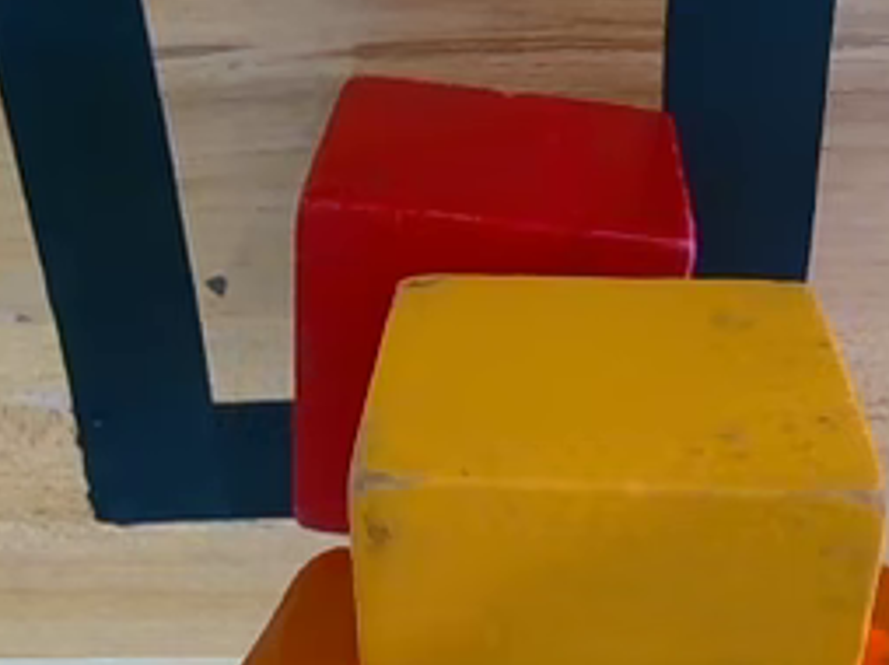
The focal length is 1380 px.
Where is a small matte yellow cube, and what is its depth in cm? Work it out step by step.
Location: (617, 505)
Opposite edges: (353, 559), (875, 568)
Size in pixels = sqrt((875 - 353)**2 + (568 - 559)**2) = 522 px
Actual size ~ 4.2 cm
Depth = focal length * actual size / size in pixels = 1380 * 4.2 / 522 = 11.1 cm
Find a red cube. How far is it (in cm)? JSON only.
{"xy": [439, 176], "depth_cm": 14.2}
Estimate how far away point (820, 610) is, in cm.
11.3
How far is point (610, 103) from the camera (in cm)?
16.6
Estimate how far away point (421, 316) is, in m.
0.125
